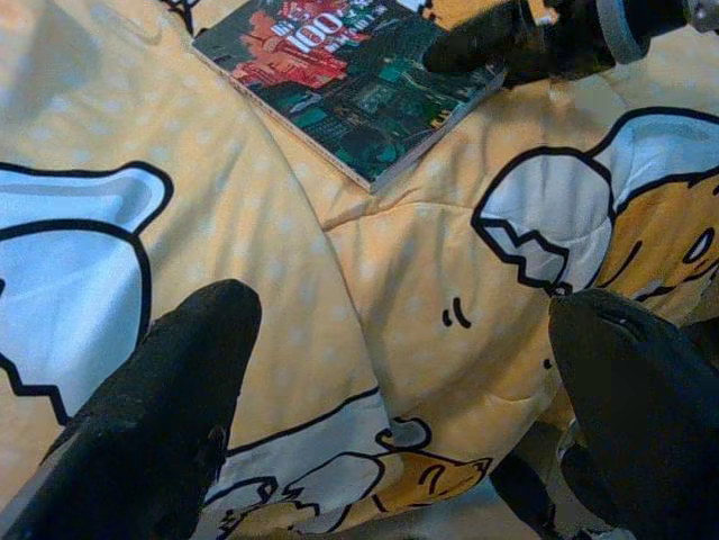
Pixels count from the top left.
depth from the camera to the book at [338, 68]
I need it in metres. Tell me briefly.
It's roughly 0.342 metres from the lens.
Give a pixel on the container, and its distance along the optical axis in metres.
No container in view, so I can't say.
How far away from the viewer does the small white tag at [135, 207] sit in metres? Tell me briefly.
I can't spot any small white tag.
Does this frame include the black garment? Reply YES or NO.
NO.
